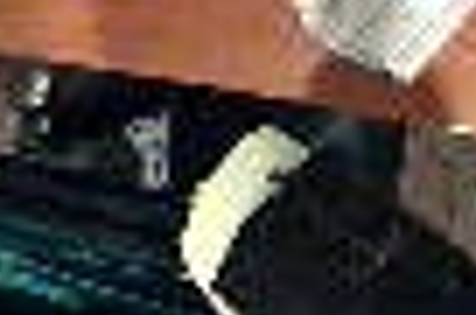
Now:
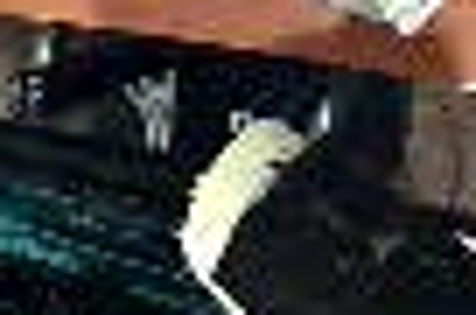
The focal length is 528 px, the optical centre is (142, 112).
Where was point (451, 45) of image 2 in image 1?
[443, 91]
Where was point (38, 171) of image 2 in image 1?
[38, 206]
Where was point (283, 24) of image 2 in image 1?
[281, 68]
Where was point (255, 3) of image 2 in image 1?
[255, 48]
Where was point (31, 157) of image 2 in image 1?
[31, 193]
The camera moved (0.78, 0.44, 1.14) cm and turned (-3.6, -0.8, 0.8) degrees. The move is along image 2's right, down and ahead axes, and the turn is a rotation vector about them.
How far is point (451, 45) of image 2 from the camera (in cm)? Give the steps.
Match in image 1: (443, 91)
Lens distortion: too large to triangulate
Depth by eye ≈ 25.6 cm
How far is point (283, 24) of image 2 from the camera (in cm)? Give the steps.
Match in image 1: (281, 68)
Lens distortion: small
With the camera's turn undone = (281, 68) rotated by (3.6, 0.8, -0.8) degrees = (289, 32)
Shift in y = 32 − 24 = 8 px, too small to triangulate
Depth by eye ≈ 29.7 cm
